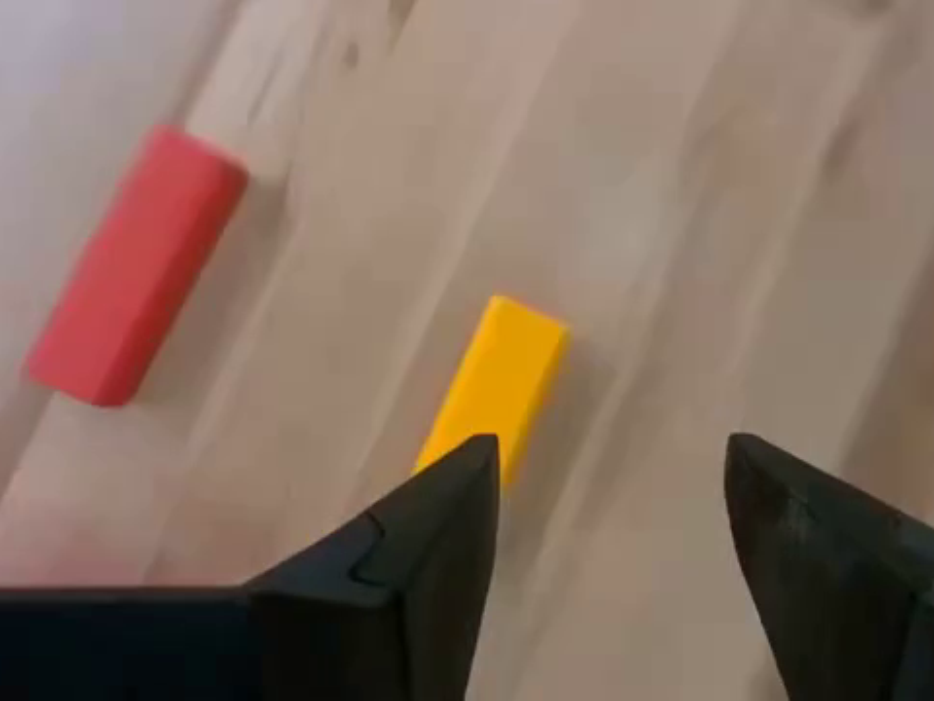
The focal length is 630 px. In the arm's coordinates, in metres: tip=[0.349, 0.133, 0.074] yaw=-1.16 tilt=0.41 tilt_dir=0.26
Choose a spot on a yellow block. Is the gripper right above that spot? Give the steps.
Yellow block: pixel (501, 390)
Where the gripper would land: (580, 433)
Error right in the image ≈ -0.024 m
Error up in the image ≈ 0.014 m
Image right, in the arm's axes = (cos(yaw), sin(yaw)) = (cos(-1.16), sin(-1.16)) = (0.399, -0.917)
Image up, in the arm's axes = (-sin(yaw), cos(yaw)) = (0.917, 0.399)
Move = error right * image right + error up * image up = -0.024 * (0.399, -0.917) + 0.014 * (0.917, 0.399) = (0.003, 0.028) m
Target = tip + move = (0.349, 0.133) + (0.003, 0.028) = (0.352, 0.161) m
Distance to move = sqrt(0.003^2 + 0.028^2) = 0.028 m
Lined up (within 0.02 m)? 0.028 >= 0.02, so no
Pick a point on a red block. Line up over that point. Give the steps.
Red block: pixel (135, 263)
Where the gripper would land: (580, 433)
Error right in the image ≈ -0.119 m
Error up in the image ≈ 0.047 m
Image right, in the arm's axes = (cos(yaw), sin(yaw)) = (cos(-1.16), sin(-1.16)) = (0.399, -0.917)
Image up, in the arm's axes = (-sin(yaw), cos(yaw)) = (0.917, 0.399)
Move = error right * image right + error up * image up = -0.119 * (0.399, -0.917) + 0.047 * (0.917, 0.399) = (-0.004, 0.128) m
Target = tip + move = (0.349, 0.133) + (-0.004, 0.128) = (0.345, 0.261) m
Distance to move = sqrt((-0.004)^2 + 0.128^2) = 0.128 m
Lined up already (within 0.02 m)? 0.128 >= 0.02, so no
